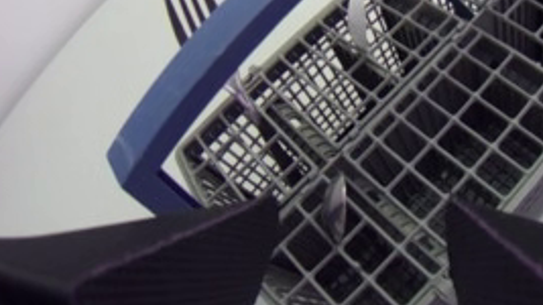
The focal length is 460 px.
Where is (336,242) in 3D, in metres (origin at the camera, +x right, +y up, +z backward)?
(0.026, -0.037, -0.186)

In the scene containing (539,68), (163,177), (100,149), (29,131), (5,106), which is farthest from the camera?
(5,106)

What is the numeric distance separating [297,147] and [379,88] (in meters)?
0.047

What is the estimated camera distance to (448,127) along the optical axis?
18.1 cm

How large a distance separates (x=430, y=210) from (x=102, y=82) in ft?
1.462

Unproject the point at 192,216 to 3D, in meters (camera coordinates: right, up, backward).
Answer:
(-0.016, -0.012, -0.088)

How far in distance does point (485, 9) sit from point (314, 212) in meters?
0.127

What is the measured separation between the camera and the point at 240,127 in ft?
0.787

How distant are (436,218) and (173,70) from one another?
11.5cm

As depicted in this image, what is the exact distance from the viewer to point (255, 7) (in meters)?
0.125

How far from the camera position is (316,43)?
248 mm

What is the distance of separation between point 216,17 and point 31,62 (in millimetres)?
588

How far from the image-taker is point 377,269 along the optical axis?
177 millimetres

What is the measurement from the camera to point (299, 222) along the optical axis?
0.662ft

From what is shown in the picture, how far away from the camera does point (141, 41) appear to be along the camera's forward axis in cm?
52.0

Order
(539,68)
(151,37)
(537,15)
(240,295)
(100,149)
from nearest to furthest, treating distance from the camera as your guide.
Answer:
(240,295) → (539,68) → (537,15) → (100,149) → (151,37)

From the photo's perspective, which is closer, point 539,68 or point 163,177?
point 163,177

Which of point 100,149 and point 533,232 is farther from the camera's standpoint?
point 100,149

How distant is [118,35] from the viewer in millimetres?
548

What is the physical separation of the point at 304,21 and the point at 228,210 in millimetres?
349

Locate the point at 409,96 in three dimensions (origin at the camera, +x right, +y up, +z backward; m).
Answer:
(0.062, 0.025, -0.200)

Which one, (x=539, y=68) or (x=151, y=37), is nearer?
(x=539, y=68)

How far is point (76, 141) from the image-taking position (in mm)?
499
